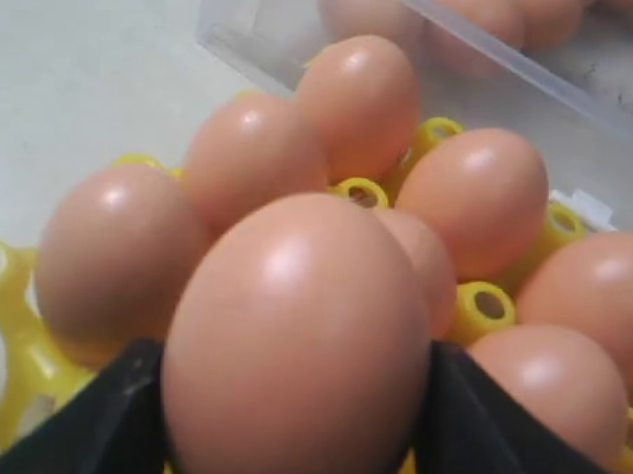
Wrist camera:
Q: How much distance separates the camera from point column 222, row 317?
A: about 100 mm
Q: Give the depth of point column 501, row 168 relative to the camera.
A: about 203 mm
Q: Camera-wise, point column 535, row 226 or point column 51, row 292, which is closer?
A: point column 51, row 292
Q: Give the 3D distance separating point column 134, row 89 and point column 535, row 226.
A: about 166 mm
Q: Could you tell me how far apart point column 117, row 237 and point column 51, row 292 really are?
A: about 22 mm
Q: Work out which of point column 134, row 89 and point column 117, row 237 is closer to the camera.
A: point column 117, row 237
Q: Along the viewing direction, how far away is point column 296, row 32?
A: about 280 mm
